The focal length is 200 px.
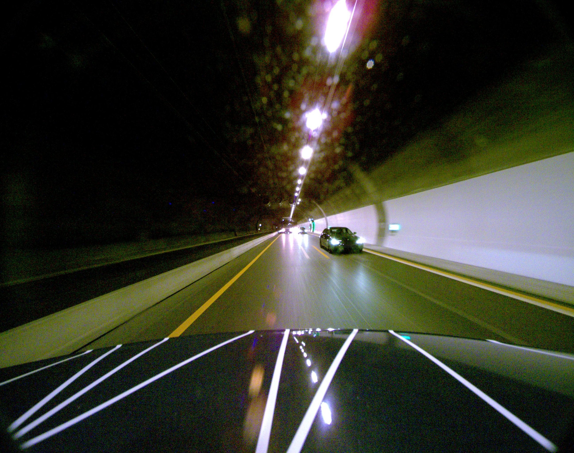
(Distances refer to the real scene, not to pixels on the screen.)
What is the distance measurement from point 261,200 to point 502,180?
38.9 meters

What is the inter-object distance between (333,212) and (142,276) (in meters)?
23.9

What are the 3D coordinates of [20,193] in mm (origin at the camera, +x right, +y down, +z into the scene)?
(-10073, -1340, 7599)

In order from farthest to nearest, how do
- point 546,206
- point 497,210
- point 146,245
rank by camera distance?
1. point 146,245
2. point 497,210
3. point 546,206

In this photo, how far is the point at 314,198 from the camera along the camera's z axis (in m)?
31.2

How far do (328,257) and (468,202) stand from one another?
6.14 meters

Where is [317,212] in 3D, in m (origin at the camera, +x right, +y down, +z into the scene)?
(5.81, -3.16, 39.89)

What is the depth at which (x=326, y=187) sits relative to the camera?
21654mm

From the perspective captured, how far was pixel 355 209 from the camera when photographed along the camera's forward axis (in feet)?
62.0

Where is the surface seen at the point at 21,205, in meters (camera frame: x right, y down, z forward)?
(-10.23, -0.89, 7.74)

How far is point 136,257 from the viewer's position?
12.1 meters

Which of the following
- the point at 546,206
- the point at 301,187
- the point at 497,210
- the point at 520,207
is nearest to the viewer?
the point at 546,206

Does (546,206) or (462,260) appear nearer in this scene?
(546,206)

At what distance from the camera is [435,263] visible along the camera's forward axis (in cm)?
818

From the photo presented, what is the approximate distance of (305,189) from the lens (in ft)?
95.5

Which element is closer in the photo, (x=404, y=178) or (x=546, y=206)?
(x=546, y=206)

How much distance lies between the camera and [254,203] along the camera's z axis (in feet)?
136

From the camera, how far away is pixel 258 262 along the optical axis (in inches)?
370

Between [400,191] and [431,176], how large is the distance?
260 centimetres

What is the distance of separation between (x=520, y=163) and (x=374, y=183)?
298 inches

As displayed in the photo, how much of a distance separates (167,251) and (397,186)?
15.7 meters

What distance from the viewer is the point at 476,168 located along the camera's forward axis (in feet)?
21.2

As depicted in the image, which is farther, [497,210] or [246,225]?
[246,225]
